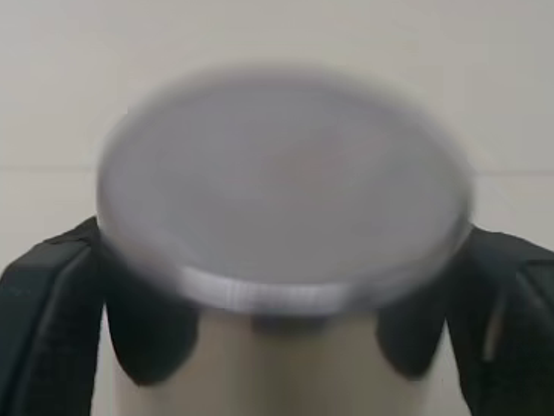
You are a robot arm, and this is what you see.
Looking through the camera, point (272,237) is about 7.4 cm away.
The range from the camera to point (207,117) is 9.2 cm.
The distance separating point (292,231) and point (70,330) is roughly 3.0 cm.
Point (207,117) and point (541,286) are 5.1 cm apart.
